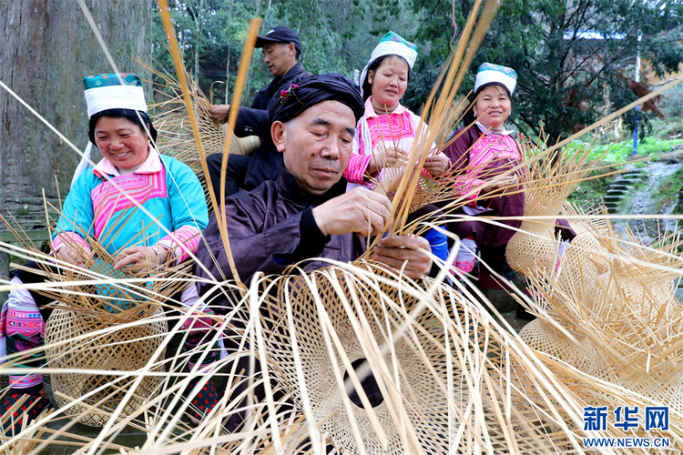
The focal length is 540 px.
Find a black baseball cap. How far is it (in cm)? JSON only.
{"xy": [280, 37], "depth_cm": 230.9}
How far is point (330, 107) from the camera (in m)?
1.334
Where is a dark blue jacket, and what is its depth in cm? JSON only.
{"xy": [262, 127], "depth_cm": 209.4}
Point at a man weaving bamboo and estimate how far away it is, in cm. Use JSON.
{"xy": [306, 202], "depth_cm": 139.1}
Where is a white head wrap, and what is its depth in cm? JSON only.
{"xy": [109, 100], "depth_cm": 164.7}
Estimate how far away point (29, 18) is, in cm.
207.6
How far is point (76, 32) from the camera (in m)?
2.182
